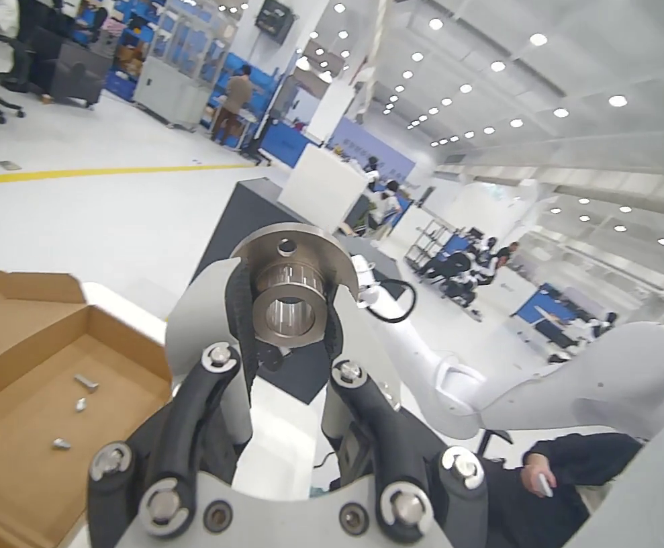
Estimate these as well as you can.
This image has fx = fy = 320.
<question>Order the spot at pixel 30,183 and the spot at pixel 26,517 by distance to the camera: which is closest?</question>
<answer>the spot at pixel 26,517</answer>
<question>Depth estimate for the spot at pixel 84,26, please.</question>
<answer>3.62 m</answer>
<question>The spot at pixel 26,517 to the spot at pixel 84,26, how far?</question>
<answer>5.53 m</answer>
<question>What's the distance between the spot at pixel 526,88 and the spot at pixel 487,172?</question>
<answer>1.64 m</answer>
